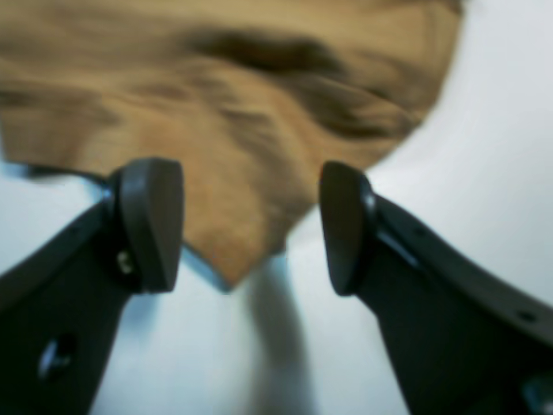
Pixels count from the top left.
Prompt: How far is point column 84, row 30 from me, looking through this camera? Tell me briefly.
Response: I'd estimate 12.7 cm.

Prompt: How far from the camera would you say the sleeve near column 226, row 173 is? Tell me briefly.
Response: Looks like 12.6 cm.

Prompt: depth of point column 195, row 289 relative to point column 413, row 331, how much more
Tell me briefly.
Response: Roughly 6.3 cm.

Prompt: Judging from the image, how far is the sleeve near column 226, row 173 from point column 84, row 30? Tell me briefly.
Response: Looks like 8.7 cm.

